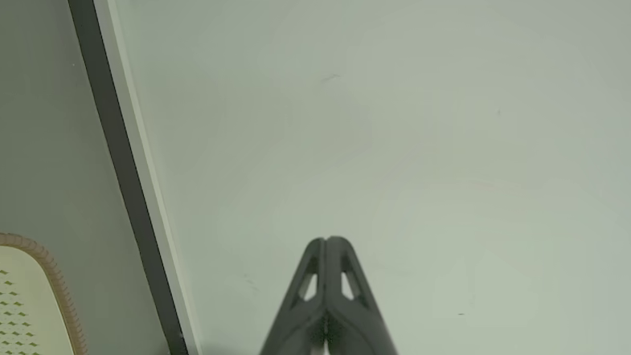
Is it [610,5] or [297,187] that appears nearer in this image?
[610,5]

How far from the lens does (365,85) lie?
52.7 cm

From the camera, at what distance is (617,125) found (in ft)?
1.635

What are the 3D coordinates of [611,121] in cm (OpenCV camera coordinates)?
(37.8, -7.2, 49.9)

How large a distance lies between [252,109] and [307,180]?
12.7cm

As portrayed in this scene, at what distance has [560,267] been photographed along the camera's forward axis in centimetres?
56.7

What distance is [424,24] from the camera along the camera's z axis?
0.489m

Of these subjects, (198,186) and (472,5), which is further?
(198,186)

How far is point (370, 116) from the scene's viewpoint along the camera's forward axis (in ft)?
1.782

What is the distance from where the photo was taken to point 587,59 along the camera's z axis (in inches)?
18.86

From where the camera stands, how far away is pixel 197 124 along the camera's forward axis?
576 millimetres

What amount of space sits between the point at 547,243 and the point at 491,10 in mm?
334

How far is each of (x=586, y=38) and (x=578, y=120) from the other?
9.8cm

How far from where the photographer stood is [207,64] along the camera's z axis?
0.537m

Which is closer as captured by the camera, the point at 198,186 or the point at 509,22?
the point at 509,22

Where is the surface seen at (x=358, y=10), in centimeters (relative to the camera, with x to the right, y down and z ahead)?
(5.1, -19.5, 49.0)

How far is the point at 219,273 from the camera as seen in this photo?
68.2cm

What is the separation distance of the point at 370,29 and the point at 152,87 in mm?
301

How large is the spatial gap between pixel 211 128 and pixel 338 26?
221mm

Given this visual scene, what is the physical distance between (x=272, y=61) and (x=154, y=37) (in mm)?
154

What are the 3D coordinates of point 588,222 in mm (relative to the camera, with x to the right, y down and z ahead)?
(392, 62, 543)
